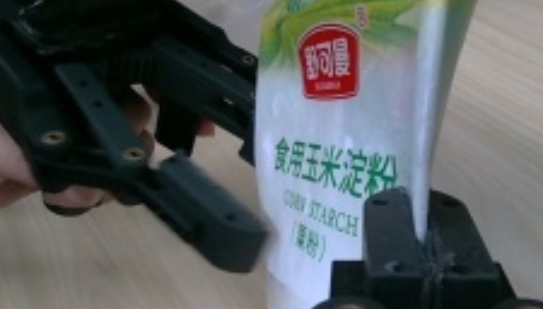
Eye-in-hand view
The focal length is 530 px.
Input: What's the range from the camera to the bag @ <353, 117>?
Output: Estimated at 4.9 inches.
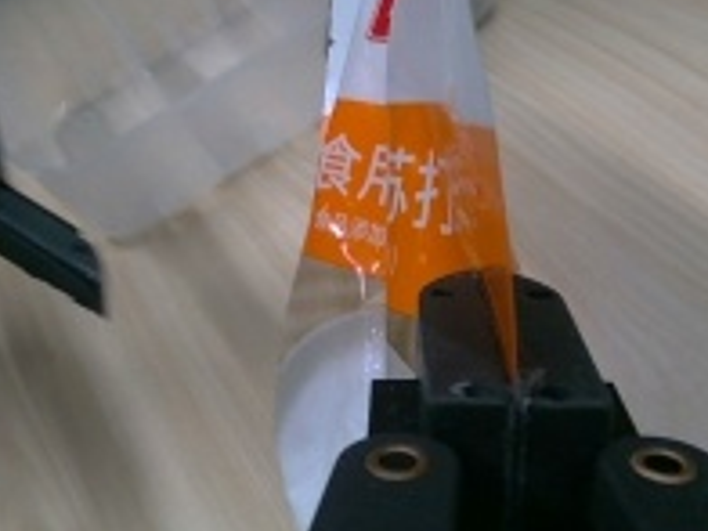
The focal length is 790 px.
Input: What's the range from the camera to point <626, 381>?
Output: Estimated at 9.2 inches.
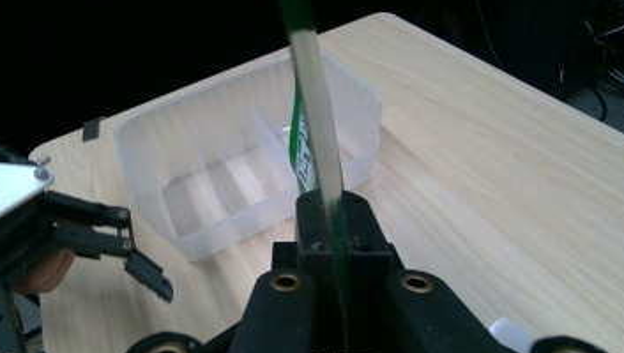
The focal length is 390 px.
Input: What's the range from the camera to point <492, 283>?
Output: Estimated at 12.7 inches.
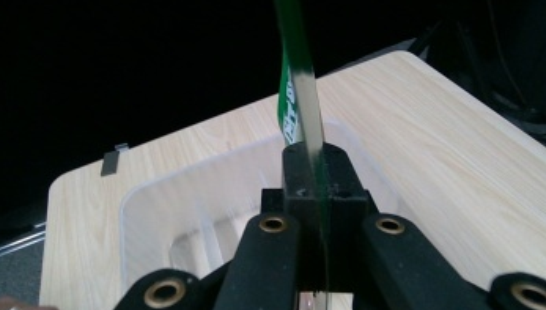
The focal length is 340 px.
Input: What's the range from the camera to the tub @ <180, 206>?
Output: Estimated at 14.7 inches.
